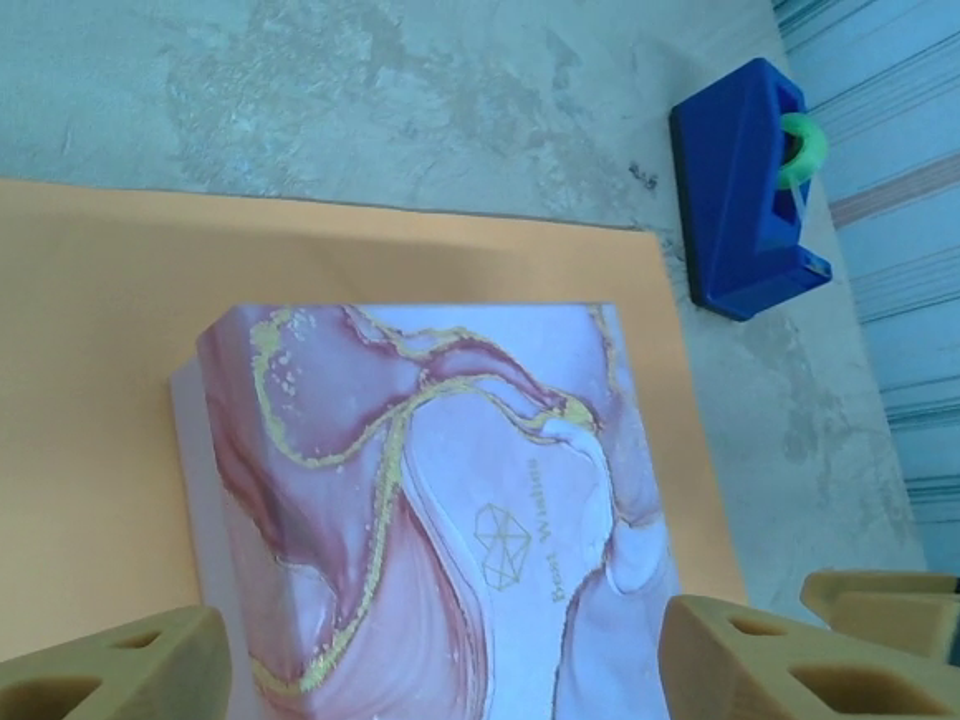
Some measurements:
### Work out how far the paper near (43,414) is from the box near (441,528).
(1) 6 centimetres (2) 22 centimetres (3) 12 centimetres (4) 3 centimetres
3

### Tell me the distance from the camera to the box.
(1) 18 centimetres (2) 36 centimetres (3) 74 centimetres (4) 153 centimetres
1

### Do you know how wide the dispenser is?
(1) 16 centimetres (2) 8 centimetres (3) 32 centimetres (4) 4 centimetres
2

### Depth of the paper from the viewer?
(1) 149 centimetres (2) 18 centimetres (3) 74 centimetres (4) 37 centimetres
2

### Length of the dispenser (longest side)?
(1) 10 centimetres (2) 4 centimetres (3) 6 centimetres (4) 16 centimetres
4

### How far away from the viewer does the dispenser sit?
(1) 40 centimetres (2) 26 centimetres
1

